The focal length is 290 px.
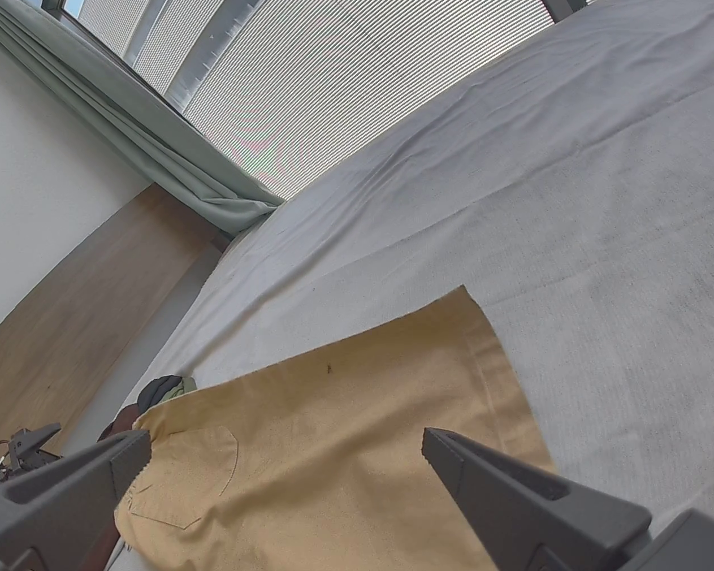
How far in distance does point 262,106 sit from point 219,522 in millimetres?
1198

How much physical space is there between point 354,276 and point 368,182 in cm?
32.2

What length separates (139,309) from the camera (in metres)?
0.876

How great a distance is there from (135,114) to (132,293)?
73.8 centimetres

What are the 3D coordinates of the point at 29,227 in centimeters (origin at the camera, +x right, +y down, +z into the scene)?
(-114.1, -21.7, 61.4)

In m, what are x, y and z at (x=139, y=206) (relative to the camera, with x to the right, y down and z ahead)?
(-0.908, -0.349, 0.998)

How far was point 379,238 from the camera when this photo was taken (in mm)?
429

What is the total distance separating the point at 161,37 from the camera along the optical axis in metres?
0.765

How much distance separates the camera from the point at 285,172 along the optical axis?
1154 millimetres

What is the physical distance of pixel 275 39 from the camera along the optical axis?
0.802m

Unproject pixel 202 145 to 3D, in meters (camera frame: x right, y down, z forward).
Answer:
(-0.591, -0.569, 0.985)

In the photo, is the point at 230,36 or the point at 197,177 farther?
the point at 197,177

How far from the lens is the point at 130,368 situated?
0.786 m

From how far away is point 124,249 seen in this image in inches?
35.29

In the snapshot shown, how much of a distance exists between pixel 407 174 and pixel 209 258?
103.3 centimetres

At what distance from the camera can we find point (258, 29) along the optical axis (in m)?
0.774

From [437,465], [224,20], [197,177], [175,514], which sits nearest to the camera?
[437,465]

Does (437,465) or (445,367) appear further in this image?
(445,367)

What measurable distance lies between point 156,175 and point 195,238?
13.04 inches

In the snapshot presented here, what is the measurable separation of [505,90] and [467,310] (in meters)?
0.534

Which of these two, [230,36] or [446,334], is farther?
[230,36]

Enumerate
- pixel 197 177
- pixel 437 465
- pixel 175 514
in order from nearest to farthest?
pixel 437 465 → pixel 175 514 → pixel 197 177

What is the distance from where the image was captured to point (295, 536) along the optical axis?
0.534 feet
